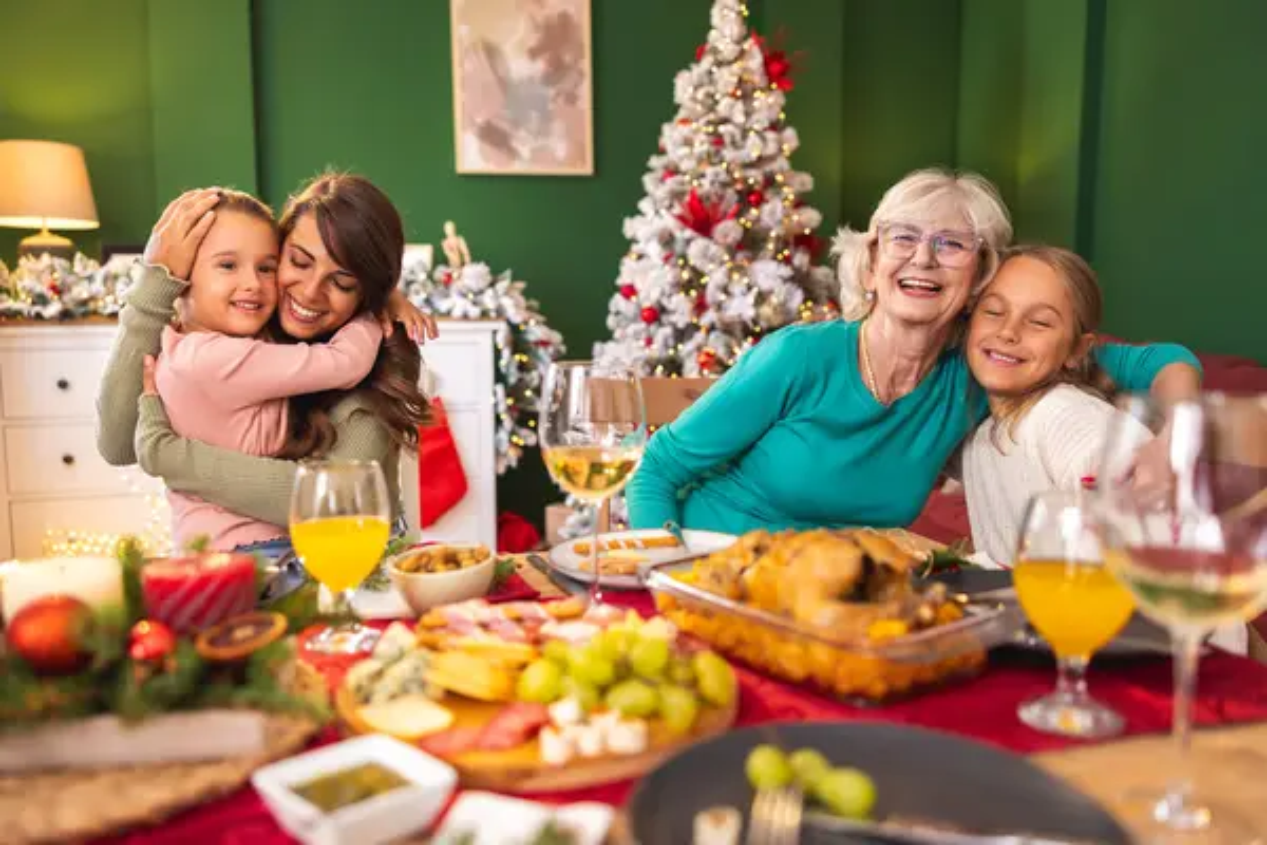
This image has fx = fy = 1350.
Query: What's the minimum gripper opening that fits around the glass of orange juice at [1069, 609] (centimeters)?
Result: around 8.2 cm
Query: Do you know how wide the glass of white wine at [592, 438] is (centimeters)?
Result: around 9.8 cm
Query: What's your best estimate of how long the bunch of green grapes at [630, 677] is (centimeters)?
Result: around 15.8 cm
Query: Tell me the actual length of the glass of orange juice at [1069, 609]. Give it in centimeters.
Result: around 18.8 cm
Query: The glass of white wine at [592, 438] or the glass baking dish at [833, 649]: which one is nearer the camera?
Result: the glass baking dish
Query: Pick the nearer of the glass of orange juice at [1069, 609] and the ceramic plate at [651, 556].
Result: the glass of orange juice
